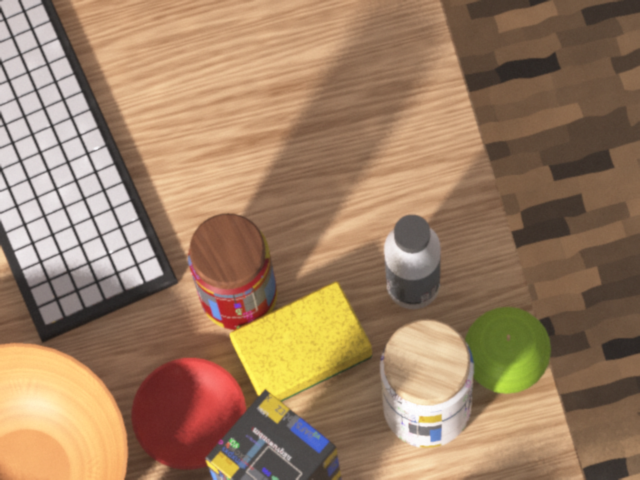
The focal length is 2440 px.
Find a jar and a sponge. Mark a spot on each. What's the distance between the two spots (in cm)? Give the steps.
Jar: pixel (232, 270), depth: about 200.8 cm
Sponge: pixel (302, 343), depth: about 209.0 cm
Difference across the image: about 8.5 cm
Depth difference = 209.0 - 200.8 = 8.2 cm
Total distance = sqrt(difference across the image^2 + depth difference^2) = sqrt(8.5^2 + 8.2^2) = 11.8 cm
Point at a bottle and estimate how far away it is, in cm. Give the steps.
Location: (412, 262)
Edges: (385, 261), (439, 261)
Span in the image = 439 - 385 = 54 px
Actual span: about 4.5 cm
Depth = focal length * actual span / span in the image = 2440 * 4.5 / 54 = 203.3 cm
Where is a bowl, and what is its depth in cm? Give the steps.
Location: (185, 411)
Edges: (152, 456), (215, 364)
Span in the image = sqrt((215 - 152)^2 + (456 - 364)^2) = 112 px
Actual span: about 9.6 cm
Depth = focal length * actual span / span in the image = 2440 * 9.6 / 112 = 209.1 cm
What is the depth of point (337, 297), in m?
2.102
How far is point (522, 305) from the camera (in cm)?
212.6
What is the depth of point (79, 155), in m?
2.171
